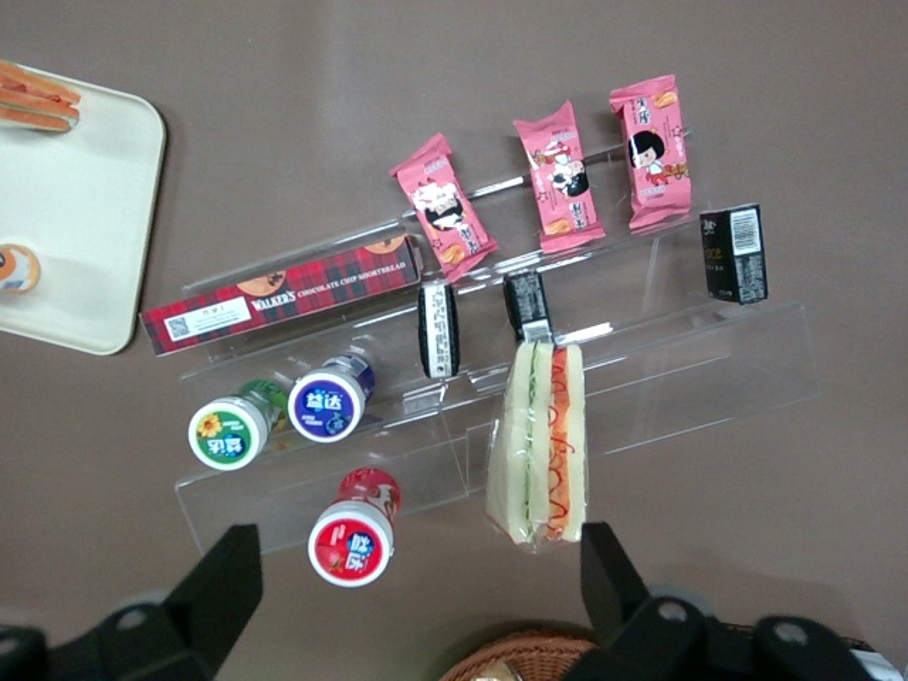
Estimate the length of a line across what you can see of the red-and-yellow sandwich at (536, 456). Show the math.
Physical size ≈ 14.6 cm
Edge pixels: (536, 342), (536, 544)
Apparent size = 544 − 342 = 202 px
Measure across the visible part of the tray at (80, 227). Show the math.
Physical size ≈ 26.8 cm
Edge pixels: (49, 342), (91, 86)
Apparent size = √((91 − 49)² + (342 − 86)²) = 259 px
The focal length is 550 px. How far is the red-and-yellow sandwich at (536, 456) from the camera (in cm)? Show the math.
Depth = focal length × physical size ÷ apparent size = 550 × 14.6 ÷ 202 = 39.8 cm
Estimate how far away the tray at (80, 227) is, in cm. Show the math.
Depth = focal length × physical size ÷ apparent size = 550 × 26.8 ÷ 259 = 56.9 cm
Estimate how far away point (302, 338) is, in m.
0.55
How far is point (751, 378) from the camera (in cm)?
57.4
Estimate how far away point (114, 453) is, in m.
0.60
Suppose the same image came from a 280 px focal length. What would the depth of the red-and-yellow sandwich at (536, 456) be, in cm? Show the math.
Depth = focal length × physical size ÷ apparent size = 280 × 14.6 ÷ 202 = 20.2 cm
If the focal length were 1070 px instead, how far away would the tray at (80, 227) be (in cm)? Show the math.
Depth = focal length × physical size ÷ apparent size = 1070 × 26.8 ÷ 259 = 110.7 cm
